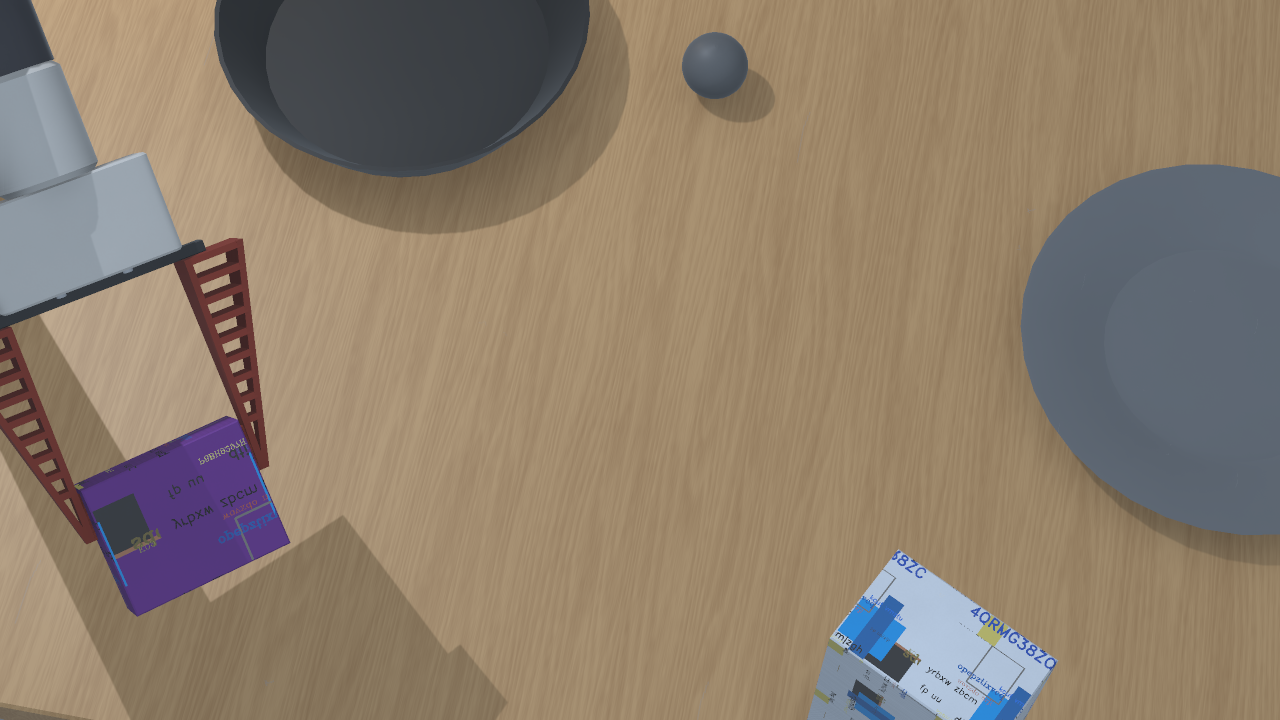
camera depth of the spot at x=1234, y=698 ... 1.21 m
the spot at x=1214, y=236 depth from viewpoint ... 1.34 m
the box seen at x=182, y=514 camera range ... 1.05 m
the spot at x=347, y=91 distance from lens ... 1.38 m
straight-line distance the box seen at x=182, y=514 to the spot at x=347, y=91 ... 0.42 m
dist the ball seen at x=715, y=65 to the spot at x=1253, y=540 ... 0.44 m
